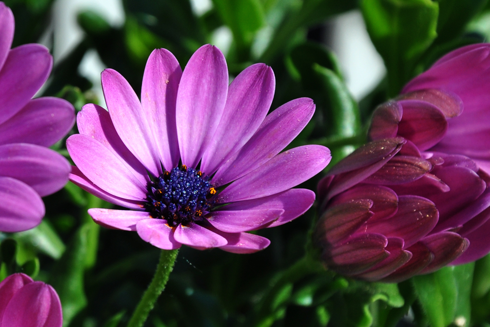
The flower petal at pixel (200, 102) is at a depth of 156 mm.
From the viewpoint of this photo, the flower disc florets are 169 mm away.
The depth at pixel (174, 112) is 160 mm.
The distance between the camera and pixel (476, 235) comes out to 161 mm.
